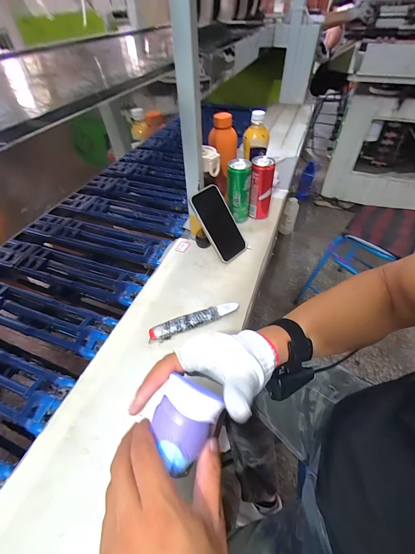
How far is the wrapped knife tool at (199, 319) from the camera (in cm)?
46.8
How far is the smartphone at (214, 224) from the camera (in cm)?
56.7
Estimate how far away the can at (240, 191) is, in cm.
63.0
